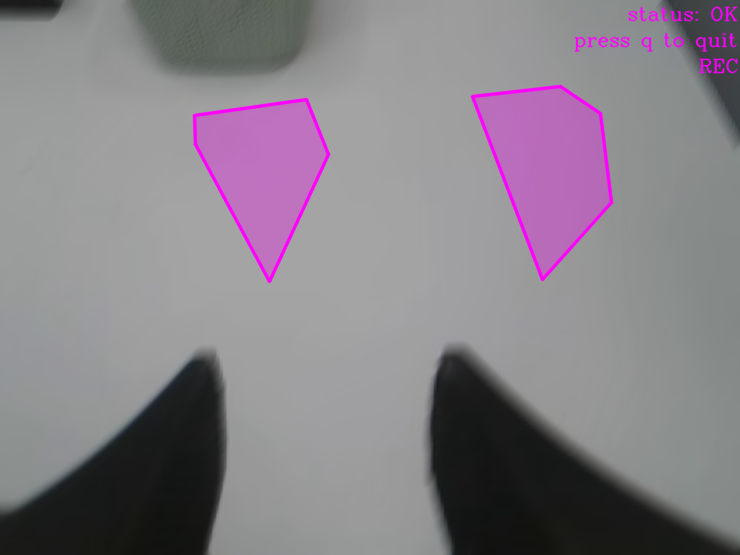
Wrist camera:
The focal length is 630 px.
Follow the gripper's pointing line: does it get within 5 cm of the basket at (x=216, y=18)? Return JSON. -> {"value": false}
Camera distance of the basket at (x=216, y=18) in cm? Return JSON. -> {"value_cm": 47.4}
